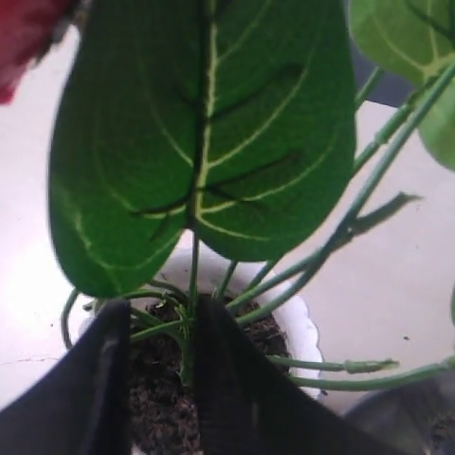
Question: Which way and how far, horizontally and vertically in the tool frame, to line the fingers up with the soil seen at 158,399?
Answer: left: 0.2 cm; down: 11.6 cm

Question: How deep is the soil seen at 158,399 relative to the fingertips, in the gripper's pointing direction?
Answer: 10.1 cm

